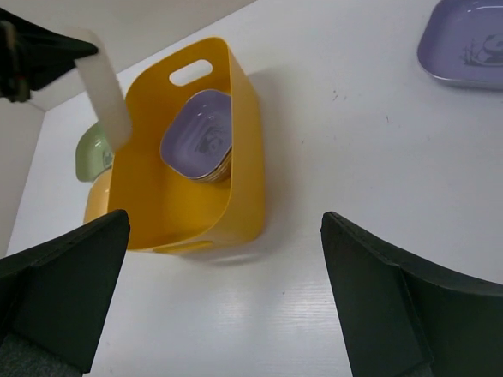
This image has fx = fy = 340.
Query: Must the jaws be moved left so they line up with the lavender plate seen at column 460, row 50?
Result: No.
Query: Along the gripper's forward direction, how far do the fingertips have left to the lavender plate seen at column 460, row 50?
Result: 31.2 cm.
